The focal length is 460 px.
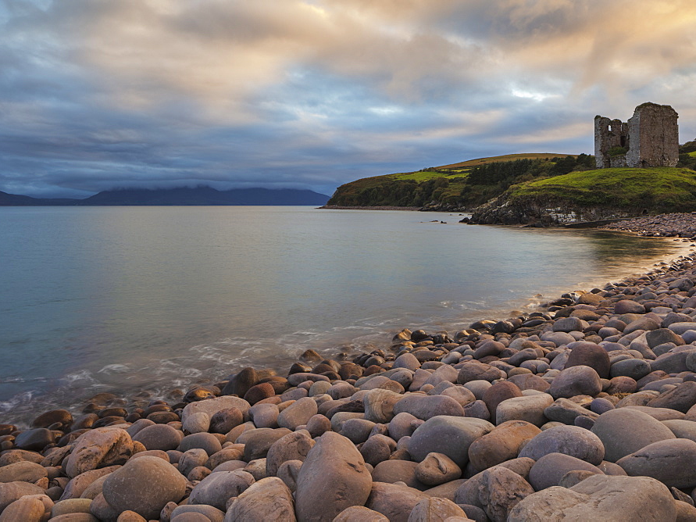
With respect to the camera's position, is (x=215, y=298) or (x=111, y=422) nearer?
(x=111, y=422)

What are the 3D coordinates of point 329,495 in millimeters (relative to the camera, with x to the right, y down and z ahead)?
(-122, 1505, 2976)

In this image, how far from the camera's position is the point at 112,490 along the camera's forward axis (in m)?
3.49

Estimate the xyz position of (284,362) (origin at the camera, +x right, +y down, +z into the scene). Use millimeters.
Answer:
(-1239, 1992, 9014)

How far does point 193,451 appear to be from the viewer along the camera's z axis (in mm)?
4573

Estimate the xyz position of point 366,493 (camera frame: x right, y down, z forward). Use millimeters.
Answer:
(122, 1534, 3059)

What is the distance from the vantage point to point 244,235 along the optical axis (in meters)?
47.5

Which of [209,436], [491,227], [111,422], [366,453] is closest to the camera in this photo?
[366,453]

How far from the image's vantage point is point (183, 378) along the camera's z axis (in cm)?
818

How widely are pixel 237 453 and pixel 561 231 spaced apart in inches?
1845

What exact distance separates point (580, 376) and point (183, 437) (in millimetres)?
4339

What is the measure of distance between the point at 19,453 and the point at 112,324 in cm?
707

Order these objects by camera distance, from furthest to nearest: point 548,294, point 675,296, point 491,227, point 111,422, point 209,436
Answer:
point 491,227 > point 548,294 > point 675,296 > point 111,422 > point 209,436

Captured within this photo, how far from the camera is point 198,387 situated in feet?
24.8

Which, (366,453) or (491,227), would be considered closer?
(366,453)

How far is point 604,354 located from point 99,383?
309 inches

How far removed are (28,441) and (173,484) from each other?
11.0 feet

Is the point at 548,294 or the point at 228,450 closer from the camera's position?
the point at 228,450

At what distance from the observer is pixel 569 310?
11163 mm

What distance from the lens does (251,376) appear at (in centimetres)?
728

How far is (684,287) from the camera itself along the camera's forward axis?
12254mm

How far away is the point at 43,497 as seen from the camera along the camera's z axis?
379 centimetres

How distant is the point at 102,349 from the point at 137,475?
7.34 m
